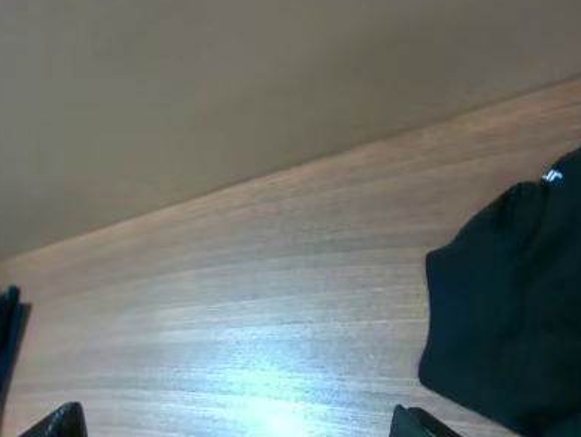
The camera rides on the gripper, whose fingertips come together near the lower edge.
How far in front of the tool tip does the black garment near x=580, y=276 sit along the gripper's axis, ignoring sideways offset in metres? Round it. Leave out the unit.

0.17

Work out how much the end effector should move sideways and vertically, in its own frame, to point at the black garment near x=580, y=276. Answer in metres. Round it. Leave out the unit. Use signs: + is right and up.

+0.19, -0.06

